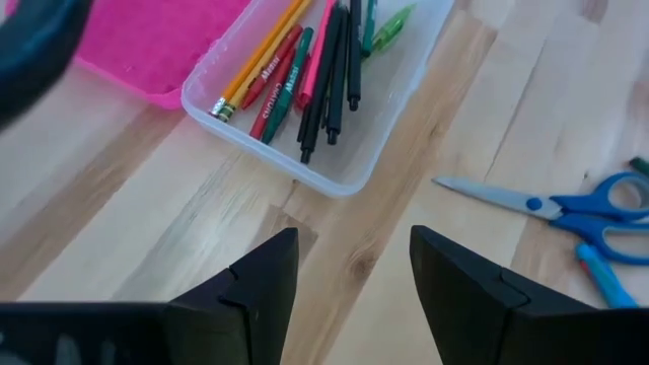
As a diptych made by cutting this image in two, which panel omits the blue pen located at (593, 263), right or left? Left
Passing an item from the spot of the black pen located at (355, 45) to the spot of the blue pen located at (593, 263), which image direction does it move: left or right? Right
